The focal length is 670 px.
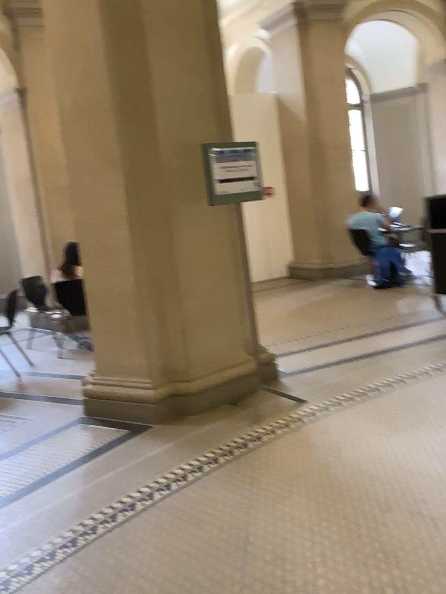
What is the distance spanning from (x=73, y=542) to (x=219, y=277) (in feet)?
7.58

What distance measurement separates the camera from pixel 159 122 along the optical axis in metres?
4.53

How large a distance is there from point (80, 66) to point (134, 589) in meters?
3.32

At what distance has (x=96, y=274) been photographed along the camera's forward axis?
471cm

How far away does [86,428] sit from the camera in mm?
4600

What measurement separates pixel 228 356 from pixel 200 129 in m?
1.65

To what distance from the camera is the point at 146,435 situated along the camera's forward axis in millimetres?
4371

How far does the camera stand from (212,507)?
3.25m

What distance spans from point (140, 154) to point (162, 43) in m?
0.77

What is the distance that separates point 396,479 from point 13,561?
5.90 ft

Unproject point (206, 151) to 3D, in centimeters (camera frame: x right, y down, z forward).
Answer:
(-11, -94, 432)

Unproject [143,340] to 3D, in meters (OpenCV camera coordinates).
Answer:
(-0.55, 0.30, 4.69)

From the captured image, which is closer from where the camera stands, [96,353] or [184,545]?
[184,545]

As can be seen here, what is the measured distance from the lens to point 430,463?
11.4 feet

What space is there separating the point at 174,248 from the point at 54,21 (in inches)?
70.4

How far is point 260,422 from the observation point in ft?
14.3

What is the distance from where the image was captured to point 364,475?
11.2 feet

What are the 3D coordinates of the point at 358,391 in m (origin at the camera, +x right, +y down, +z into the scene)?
(0.93, 0.65, 4.74)

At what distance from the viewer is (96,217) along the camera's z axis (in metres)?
4.63
